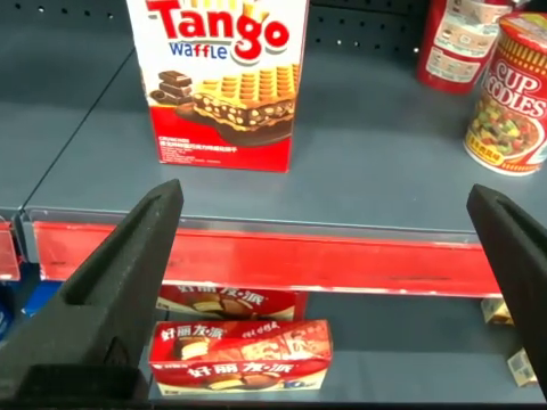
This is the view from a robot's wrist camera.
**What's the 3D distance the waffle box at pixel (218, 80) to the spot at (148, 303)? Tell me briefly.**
Straight line: 18.9 centimeters.

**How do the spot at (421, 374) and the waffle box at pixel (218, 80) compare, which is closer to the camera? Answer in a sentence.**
The waffle box at pixel (218, 80) is in front.

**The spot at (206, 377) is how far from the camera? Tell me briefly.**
Looks like 55.3 centimeters.

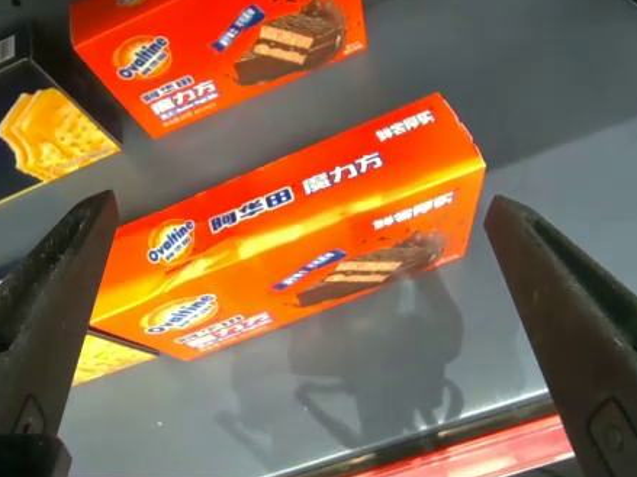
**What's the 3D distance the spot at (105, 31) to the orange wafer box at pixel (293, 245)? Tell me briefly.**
Straight line: 18.7 centimeters.

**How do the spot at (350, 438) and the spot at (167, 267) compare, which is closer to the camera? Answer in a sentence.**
The spot at (167, 267) is in front.

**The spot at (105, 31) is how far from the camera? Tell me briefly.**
Looks like 27.1 centimeters.

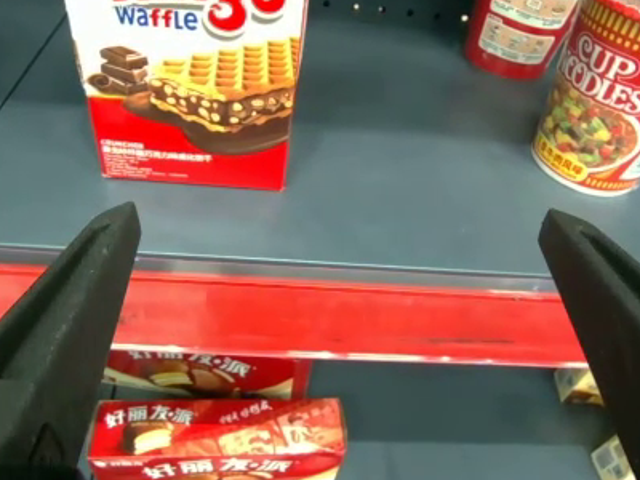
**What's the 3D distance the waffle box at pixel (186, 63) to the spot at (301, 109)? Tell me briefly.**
Straight line: 12.9 centimeters.

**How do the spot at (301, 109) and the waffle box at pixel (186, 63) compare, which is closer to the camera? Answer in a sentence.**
The waffle box at pixel (186, 63) is in front.

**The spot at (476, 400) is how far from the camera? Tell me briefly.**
Looks like 74.7 centimeters.

